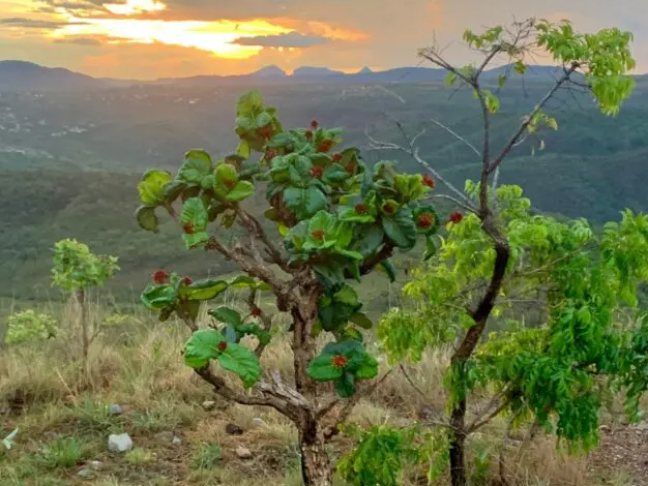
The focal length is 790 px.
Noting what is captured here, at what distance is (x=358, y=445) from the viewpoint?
3.39 m

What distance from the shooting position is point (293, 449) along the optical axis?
4.71 metres

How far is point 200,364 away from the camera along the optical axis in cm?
303

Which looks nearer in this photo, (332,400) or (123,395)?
(332,400)

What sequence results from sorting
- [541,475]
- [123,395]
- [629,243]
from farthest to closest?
[123,395] > [541,475] > [629,243]

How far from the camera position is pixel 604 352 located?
3.00 metres

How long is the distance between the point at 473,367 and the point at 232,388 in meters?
1.09

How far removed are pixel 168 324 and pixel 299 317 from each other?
4.49 meters

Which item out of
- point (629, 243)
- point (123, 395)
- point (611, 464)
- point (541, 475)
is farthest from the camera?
point (123, 395)

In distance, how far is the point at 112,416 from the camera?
5183 millimetres

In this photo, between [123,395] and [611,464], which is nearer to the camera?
[611,464]

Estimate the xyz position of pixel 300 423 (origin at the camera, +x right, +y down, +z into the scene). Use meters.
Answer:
(-0.11, 0.84, 3.61)

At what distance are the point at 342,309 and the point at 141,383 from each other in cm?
252

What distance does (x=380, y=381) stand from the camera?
3.78m

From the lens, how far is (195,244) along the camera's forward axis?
10.7 feet

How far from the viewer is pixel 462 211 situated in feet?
12.0

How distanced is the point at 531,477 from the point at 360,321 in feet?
3.69

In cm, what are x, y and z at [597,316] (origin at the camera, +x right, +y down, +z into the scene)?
(104, 29, 308)

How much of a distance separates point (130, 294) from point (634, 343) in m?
22.1

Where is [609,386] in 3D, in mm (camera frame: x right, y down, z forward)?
(1139, 580, 3227)

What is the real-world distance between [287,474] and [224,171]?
5.82 ft

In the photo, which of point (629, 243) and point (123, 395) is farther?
point (123, 395)

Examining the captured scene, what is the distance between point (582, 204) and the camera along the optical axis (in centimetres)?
6883
